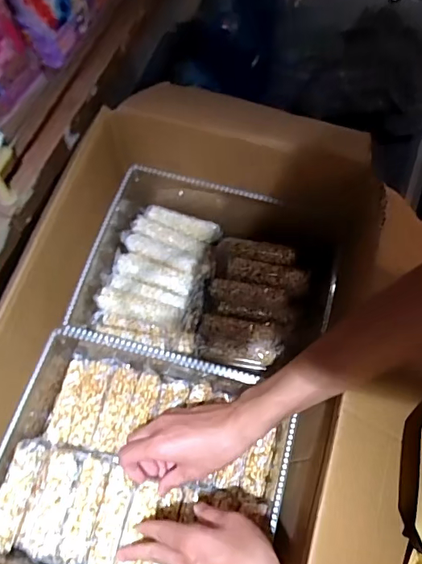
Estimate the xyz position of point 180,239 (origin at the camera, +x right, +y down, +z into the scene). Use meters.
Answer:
(-0.040, -0.055, 0.646)

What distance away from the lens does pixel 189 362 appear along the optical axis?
50.9 cm

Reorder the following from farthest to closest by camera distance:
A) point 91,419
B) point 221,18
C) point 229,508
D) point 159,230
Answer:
point 221,18, point 159,230, point 91,419, point 229,508

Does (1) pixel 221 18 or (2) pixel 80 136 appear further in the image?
(1) pixel 221 18

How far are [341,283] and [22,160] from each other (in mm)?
421

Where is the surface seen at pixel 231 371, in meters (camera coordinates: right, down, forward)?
(0.024, 0.104, 0.508)

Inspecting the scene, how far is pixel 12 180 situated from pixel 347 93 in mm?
663

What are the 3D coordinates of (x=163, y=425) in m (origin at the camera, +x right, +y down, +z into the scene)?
(-0.046, 0.144, 0.439)

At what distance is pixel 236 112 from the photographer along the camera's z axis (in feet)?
2.066

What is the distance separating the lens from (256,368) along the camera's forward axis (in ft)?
2.158

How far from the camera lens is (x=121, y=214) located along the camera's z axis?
2.197 feet

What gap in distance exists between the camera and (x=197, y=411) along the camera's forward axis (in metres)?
0.445

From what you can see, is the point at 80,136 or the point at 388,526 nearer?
the point at 388,526

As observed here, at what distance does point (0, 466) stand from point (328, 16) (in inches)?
52.88

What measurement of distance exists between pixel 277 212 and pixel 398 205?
16.2 centimetres

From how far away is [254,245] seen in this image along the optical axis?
2.125 feet

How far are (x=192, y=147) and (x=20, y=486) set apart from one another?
443 millimetres

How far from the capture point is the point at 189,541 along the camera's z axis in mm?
363

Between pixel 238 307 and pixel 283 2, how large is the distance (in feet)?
3.703

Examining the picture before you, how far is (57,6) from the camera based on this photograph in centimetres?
58.3

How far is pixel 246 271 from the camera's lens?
2.107 feet

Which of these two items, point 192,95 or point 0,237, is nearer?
point 0,237

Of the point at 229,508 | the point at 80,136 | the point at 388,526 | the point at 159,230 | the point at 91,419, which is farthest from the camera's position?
the point at 159,230
